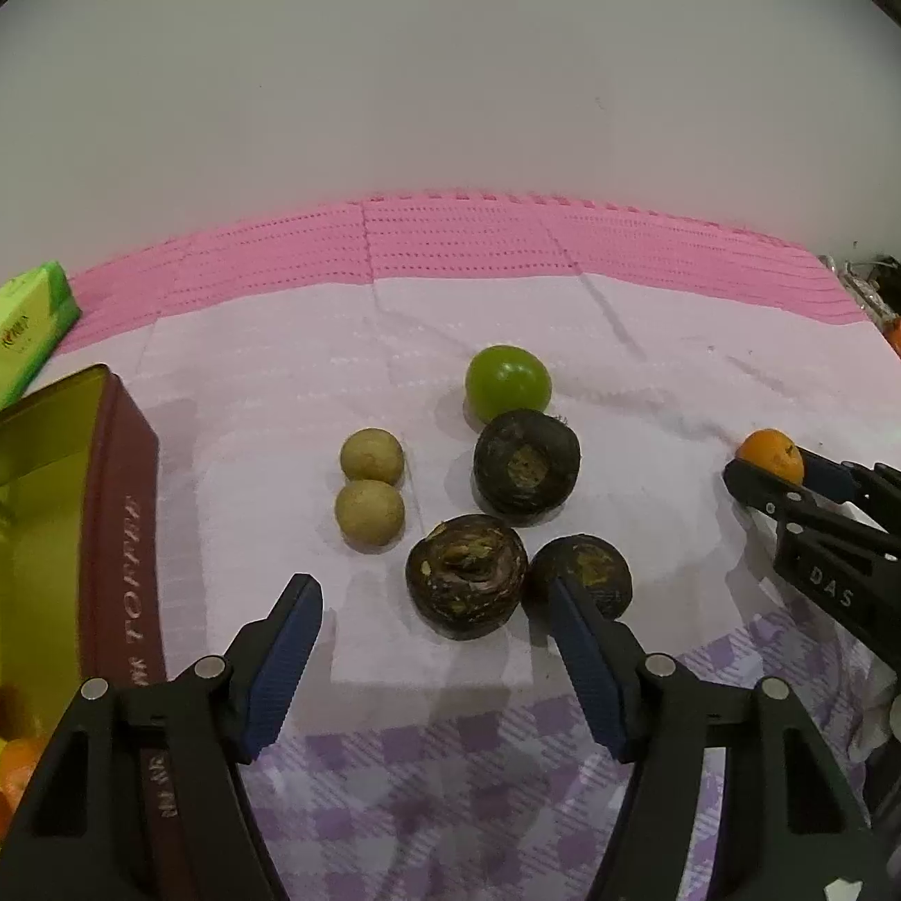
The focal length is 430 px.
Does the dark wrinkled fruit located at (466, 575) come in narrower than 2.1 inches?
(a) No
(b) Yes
(b)
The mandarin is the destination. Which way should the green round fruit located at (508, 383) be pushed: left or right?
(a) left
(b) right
(b)
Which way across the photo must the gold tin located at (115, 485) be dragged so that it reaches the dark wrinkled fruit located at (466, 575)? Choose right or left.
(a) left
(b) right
(b)
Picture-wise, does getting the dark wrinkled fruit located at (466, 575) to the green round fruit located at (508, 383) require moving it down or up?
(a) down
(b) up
(b)
